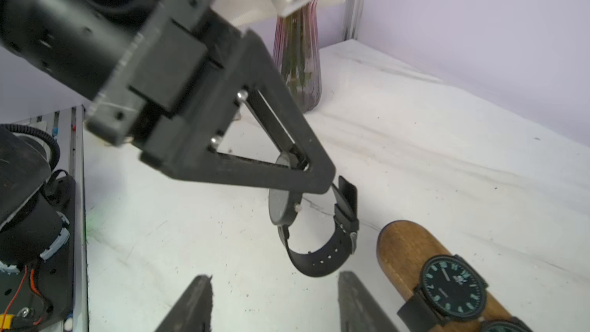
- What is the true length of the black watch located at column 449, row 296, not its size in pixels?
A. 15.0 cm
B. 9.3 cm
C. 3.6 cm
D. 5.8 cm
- D
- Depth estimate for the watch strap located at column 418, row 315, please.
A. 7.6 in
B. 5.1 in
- A
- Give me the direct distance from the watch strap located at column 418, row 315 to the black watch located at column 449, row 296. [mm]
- 26 mm
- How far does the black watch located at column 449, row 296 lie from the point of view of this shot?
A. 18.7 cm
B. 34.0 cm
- A
